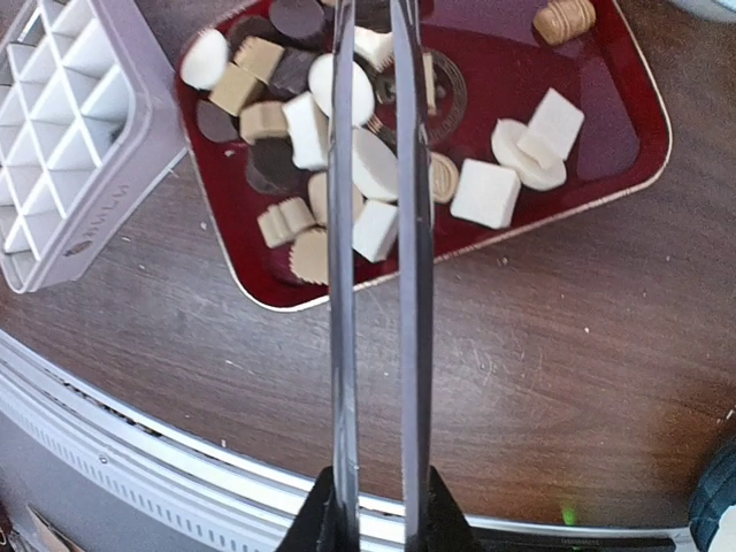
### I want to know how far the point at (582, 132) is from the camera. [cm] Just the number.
17.2

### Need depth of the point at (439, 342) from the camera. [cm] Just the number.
20.7

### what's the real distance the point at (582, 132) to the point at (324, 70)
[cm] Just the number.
13.3

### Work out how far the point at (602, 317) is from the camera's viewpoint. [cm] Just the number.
18.8

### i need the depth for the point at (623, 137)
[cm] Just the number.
16.8

